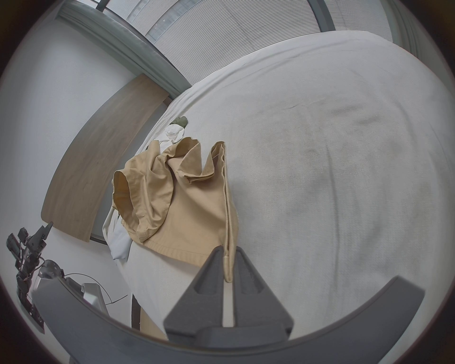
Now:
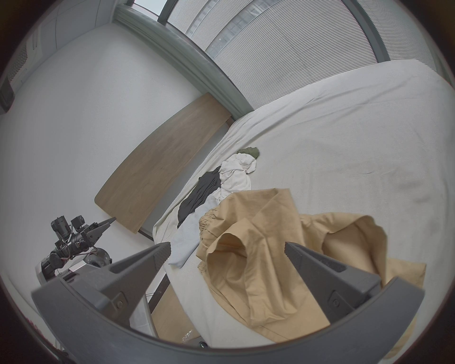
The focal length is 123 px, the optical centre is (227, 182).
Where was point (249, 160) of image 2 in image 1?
[175, 130]
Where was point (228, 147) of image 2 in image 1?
[162, 125]
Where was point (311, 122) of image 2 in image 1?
[238, 82]
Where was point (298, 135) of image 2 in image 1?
[224, 95]
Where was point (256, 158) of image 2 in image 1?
[184, 126]
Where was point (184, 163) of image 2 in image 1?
[121, 153]
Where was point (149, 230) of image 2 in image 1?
[100, 234]
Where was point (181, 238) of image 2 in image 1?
[121, 229]
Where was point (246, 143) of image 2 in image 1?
[178, 115]
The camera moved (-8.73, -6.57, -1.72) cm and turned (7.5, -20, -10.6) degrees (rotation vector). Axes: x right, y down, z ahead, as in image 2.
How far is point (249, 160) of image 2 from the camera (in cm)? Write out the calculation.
In image 1: (175, 130)
Lens distortion: too large to triangulate
Depth ≈ 47.9 cm
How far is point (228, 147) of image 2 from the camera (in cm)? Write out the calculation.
In image 1: (162, 125)
Lens distortion: too large to triangulate
Depth ≈ 83.7 cm
